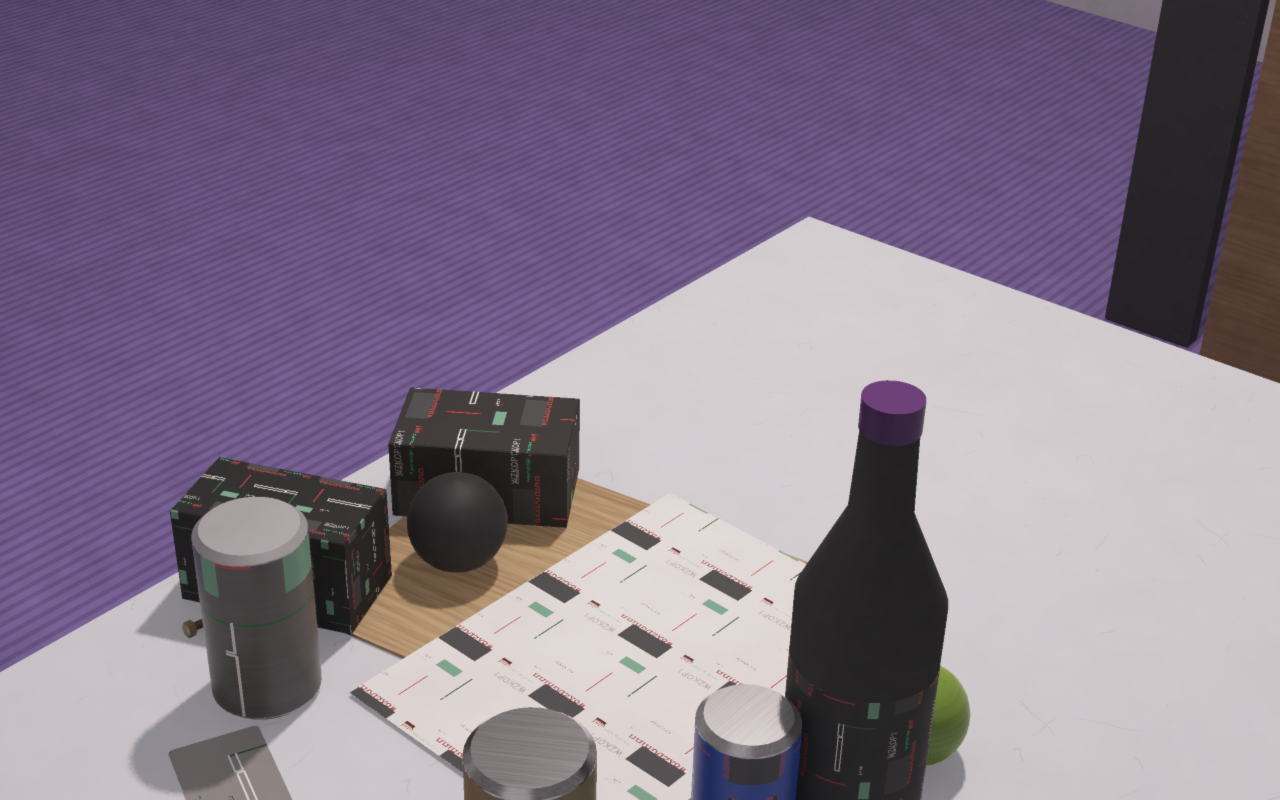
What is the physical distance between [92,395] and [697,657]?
1844 mm

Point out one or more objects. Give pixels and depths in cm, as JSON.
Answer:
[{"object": "bottle", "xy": [870, 621], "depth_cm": 83.8}]

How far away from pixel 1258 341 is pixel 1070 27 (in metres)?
2.277

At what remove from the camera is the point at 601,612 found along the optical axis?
1.149m

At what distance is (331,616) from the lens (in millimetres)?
1120

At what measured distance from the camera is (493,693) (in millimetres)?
1079

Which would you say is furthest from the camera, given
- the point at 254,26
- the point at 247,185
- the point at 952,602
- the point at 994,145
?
the point at 254,26

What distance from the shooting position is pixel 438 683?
3.562 ft

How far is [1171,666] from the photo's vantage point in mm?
1120

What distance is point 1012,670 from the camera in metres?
1.113

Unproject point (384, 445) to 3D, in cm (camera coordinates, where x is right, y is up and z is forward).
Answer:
(-37.9, -6.8, 262.2)

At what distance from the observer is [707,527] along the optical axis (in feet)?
4.043

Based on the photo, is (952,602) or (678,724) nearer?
(678,724)

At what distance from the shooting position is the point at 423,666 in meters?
1.099

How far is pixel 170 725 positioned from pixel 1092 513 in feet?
2.126

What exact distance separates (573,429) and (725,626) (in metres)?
0.185

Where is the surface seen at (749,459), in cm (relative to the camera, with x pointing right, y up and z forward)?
(8.1, -4.4, 131.2)

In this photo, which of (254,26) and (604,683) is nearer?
(604,683)
